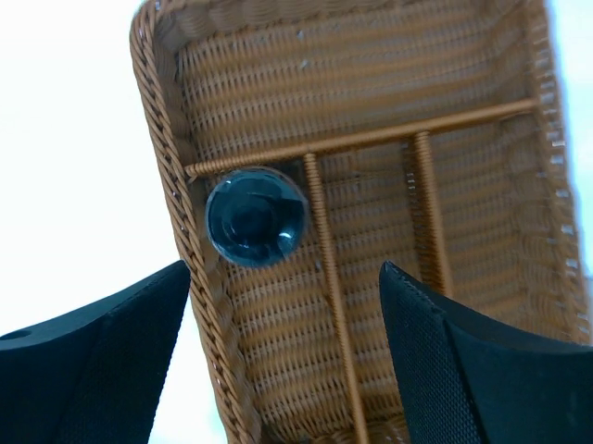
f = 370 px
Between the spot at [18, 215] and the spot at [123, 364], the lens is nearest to the spot at [123, 364].
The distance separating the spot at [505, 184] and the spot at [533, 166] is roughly 3.6 cm.
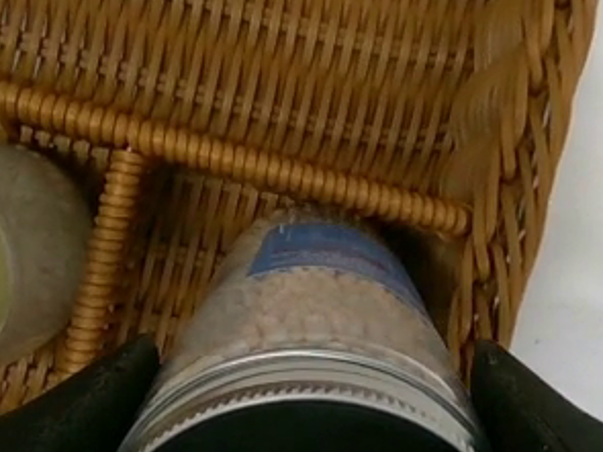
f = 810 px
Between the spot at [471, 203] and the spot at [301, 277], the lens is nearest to the spot at [301, 277].
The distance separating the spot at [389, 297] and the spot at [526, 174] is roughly 7.0 cm.
